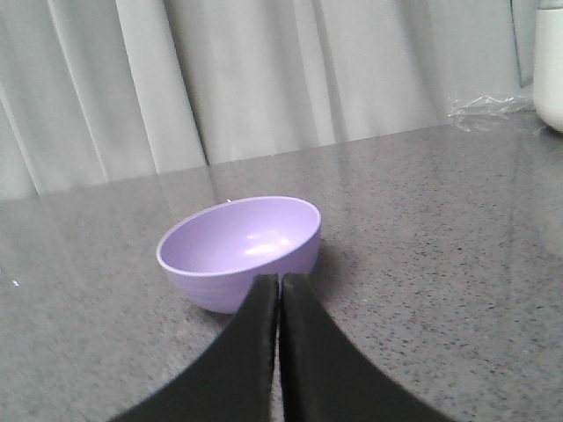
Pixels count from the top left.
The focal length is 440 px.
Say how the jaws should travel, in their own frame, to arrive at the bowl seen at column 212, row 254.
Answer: left 5.7 centimetres; down 11.5 centimetres; forward 24.3 centimetres
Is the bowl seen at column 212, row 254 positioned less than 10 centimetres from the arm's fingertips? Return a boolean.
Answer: false
